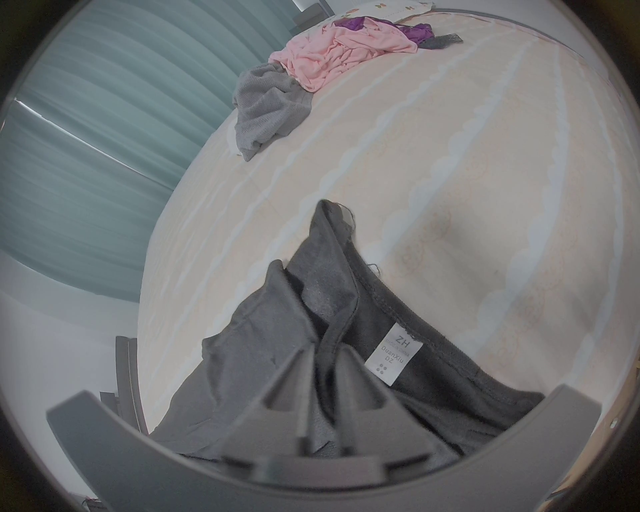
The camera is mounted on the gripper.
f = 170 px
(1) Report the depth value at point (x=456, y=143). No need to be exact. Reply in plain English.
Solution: The depth is 96 mm.
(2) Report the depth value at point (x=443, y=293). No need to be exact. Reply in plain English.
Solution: The depth is 82 mm.
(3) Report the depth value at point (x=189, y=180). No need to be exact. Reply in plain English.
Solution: The depth is 593 mm.
